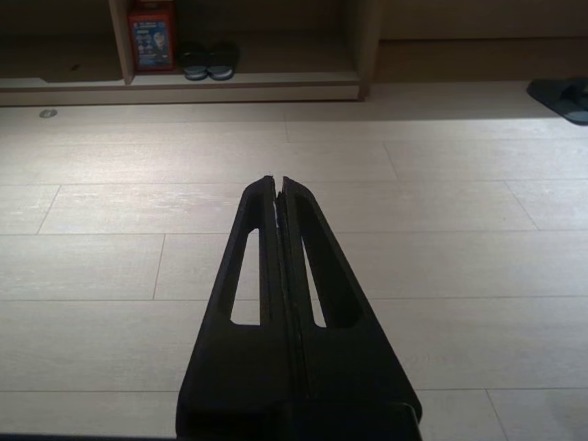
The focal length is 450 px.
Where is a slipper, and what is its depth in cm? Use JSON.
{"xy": [554, 92], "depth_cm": 149.4}
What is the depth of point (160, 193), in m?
1.191
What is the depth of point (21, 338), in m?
0.869
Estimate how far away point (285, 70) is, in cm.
157.8
